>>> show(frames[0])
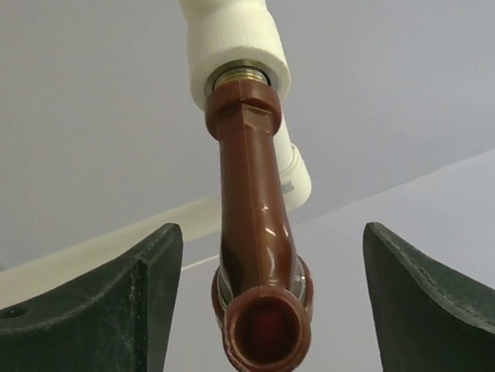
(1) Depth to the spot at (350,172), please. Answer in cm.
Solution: Around 64.1 centimeters.
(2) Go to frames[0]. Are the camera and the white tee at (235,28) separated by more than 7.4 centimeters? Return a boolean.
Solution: True
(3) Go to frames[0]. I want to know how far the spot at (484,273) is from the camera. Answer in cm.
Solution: Around 54.6 centimeters.
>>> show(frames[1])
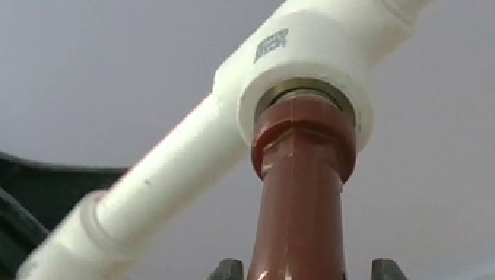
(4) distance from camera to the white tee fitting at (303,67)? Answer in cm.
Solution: Around 16.7 centimeters.
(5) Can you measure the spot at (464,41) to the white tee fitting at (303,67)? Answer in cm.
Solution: Around 39.5 centimeters.
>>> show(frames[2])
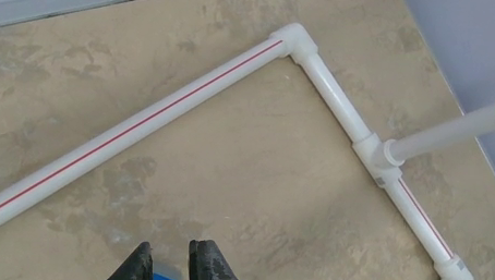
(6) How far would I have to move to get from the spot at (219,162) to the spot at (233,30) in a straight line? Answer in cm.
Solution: Around 17.6 centimeters.
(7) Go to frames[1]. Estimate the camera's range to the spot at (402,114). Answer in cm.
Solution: Around 59.1 centimeters.
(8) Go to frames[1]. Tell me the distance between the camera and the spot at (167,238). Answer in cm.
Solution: Around 87.9 centimeters.
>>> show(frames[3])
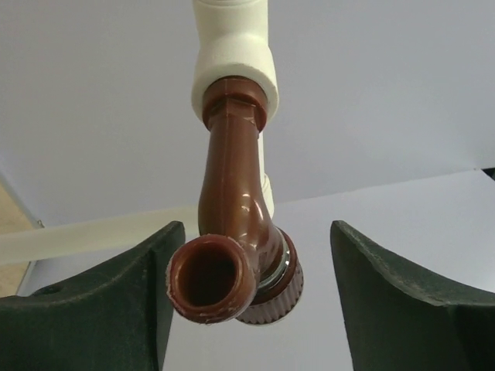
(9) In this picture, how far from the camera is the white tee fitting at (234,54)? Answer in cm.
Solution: Around 13.5 centimeters.
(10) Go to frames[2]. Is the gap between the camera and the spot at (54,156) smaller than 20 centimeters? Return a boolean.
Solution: False
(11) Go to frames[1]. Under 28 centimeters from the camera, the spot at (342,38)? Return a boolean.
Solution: True
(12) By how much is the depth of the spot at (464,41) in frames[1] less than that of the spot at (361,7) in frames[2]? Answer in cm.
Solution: 20.1 centimeters.
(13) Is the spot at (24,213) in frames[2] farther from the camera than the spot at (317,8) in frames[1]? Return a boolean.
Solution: True
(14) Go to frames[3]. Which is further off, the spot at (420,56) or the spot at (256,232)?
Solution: The spot at (420,56).
